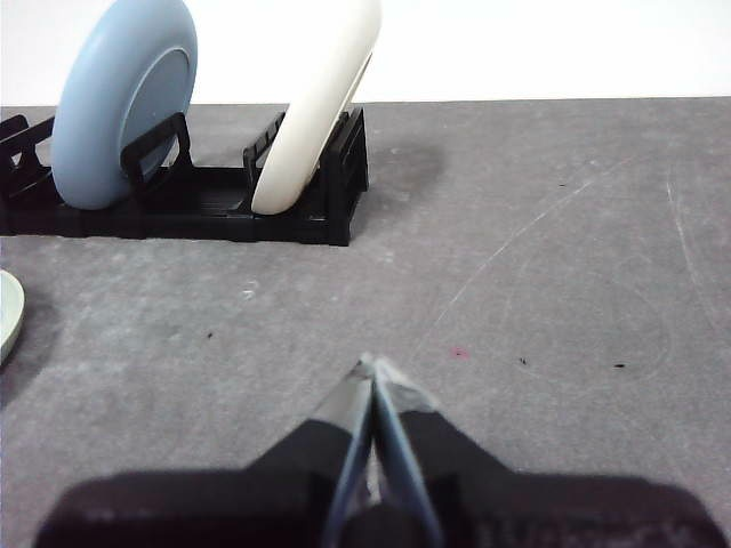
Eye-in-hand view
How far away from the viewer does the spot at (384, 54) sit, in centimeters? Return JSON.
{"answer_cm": 71.2}
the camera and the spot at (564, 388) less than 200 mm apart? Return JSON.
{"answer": false}
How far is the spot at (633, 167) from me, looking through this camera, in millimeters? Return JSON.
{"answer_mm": 509}
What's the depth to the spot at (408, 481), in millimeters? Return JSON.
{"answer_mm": 84}
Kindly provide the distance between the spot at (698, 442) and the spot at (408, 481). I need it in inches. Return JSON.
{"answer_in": 8.9}
